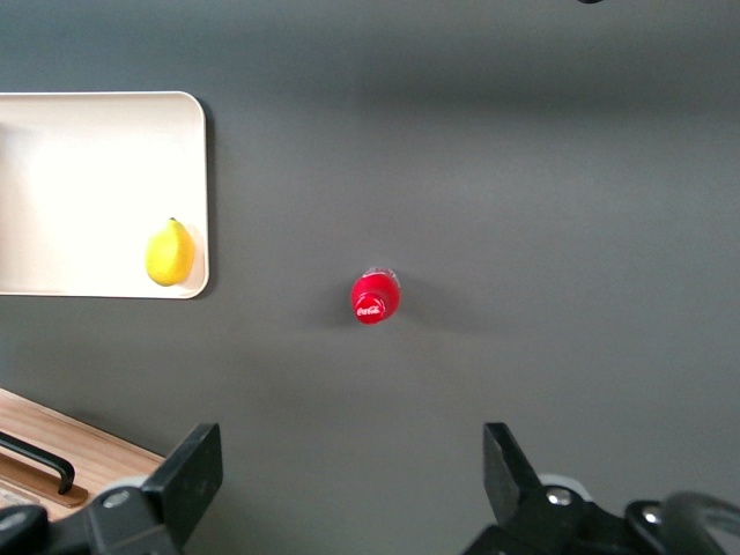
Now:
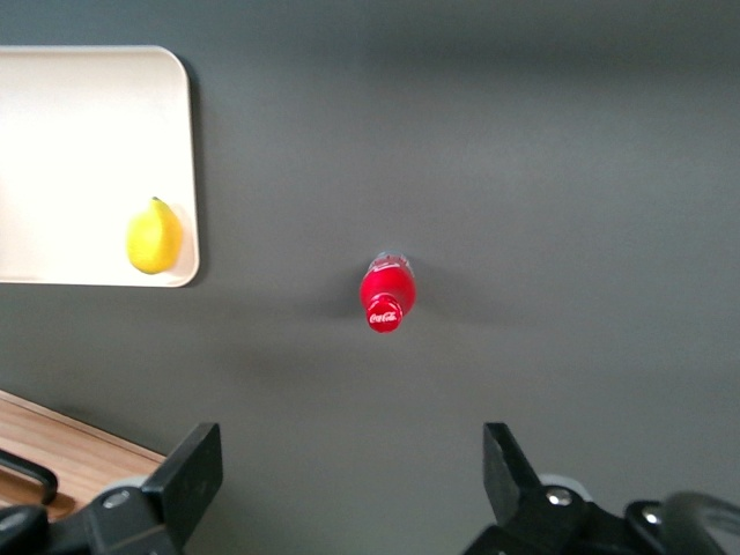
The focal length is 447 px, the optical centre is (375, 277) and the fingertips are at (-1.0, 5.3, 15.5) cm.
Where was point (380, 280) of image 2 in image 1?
[368, 283]
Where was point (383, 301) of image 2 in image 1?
[368, 297]
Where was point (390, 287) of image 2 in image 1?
[376, 287]
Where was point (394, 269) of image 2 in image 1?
[381, 276]
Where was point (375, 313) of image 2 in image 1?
[362, 307]
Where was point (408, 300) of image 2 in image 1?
[392, 300]
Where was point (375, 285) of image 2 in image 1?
[363, 286]
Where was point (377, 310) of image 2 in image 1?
[363, 304]
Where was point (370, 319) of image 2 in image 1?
[357, 313]
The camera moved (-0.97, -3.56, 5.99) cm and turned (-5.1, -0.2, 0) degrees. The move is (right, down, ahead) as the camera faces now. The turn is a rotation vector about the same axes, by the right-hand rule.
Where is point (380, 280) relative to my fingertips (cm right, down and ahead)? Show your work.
Match in image 1: (368, 283)
Lens distortion: small
Corrected for the turn = (368, 283) rotated by (5.1, 0.2, 0) degrees = (370, 243)
Parallax in y = 243 - 280 = -37 px
Pixels from centre = 243 - 277 = -34 px
Depth = (focal length * move down - pixels from centre * move ahead) / parallax = (447 * (-3.56) - (-34) * 5.99) / (-37) = (-1591.32 - (-203.66)) / (-37) = -1387.66 / (-37) = 37.5 cm
Right of the camera = (x - centre x) * depth / focal length = (380 - 375) * 37.5 / 447 = 0.4 cm
Down from the camera = (y - centre y) * depth / focal length = (280 - 277) * 37.5 / 447 = 0.3 cm
From the fingertips = (right, down, depth) - fingertips = (0.4, 0.3, 37.5) - (-1.0, 5.3, 15.5) = (1.4, -5.0, 22.0) cm
Is that point where the fingertips would close? no
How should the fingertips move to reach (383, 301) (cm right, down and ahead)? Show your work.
Match in image 1: (368, 297)
Lens distortion: small
Corrected for the turn = (368, 297) rotated by (5.1, 0.2, 0) degrees = (370, 257)
Parallax in y = 257 - 301 = -44 px
Pixels from centre = 257 - 277 = -20 px
Depth = (focal length * move down - pixels from centre * move ahead) / parallax = (447 * (-3.56) - (-20) * 5.99) / (-44) = (-1591.32 - (-119.8)) / (-44) = -1471.52 / (-44) = 33.4 cm
Right of the camera = (x - centre x) * depth / focal length = (383 - 375) * 33.4 / 447 = 0.6 cm
Down from the camera = (y - centre y) * depth / focal length = (301 - 277) * 33.4 / 447 = 1.8 cm
From the fingertips = (right, down, depth) - fingertips = (0.6, 1.8, 33.4) - (-1.0, 5.3, 15.5) = (1.6, -3.5, 17.9) cm
Is that point where the fingertips would close? no
